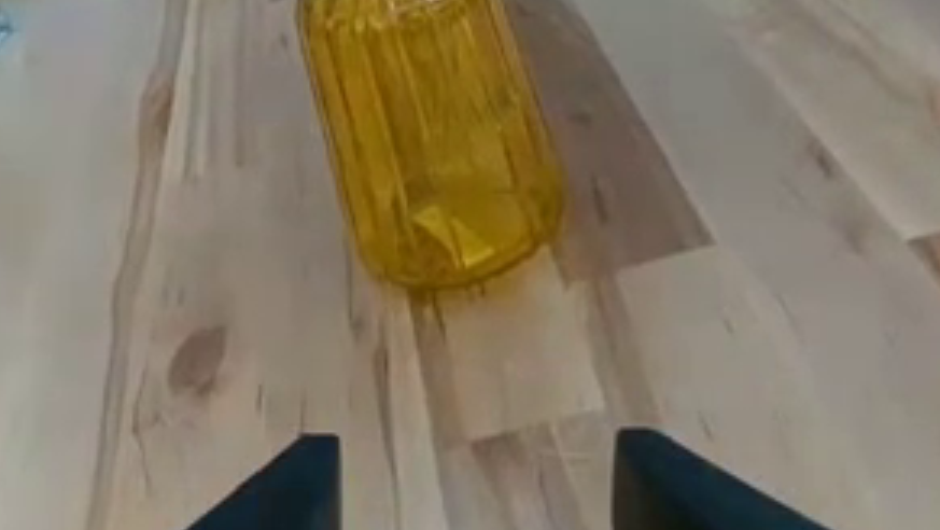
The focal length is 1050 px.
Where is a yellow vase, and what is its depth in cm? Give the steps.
Pixel: (431, 111)
Edges: (318, 105), (516, 43)
Apparent span = √((516 − 318)² + (105 − 43)²) = 207 px
Real span ≈ 5.6 cm
Depth = focal length × real span / apparent span = 1050 × 5.6 / 207 = 28.4 cm
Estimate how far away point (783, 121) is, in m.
0.331
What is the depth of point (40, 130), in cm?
47.8
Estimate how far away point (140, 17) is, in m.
0.553
